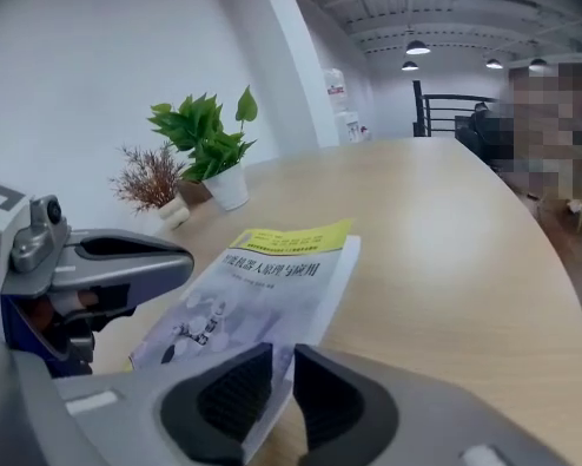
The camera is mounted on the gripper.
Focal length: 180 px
[request] the depth at point 331,412?
[reply] 5.5 centimetres or so.
[request] Which of point 402,250 and point 369,337 is at the greater distance from the camera?
[reply] Point 402,250 lies farther out.
[request] Distance between point 129,275 and point 297,271 please
[reply] Just about 14.5 centimetres.
[request] please estimate depth for point 297,271
[reply] Estimated at 17.8 centimetres.
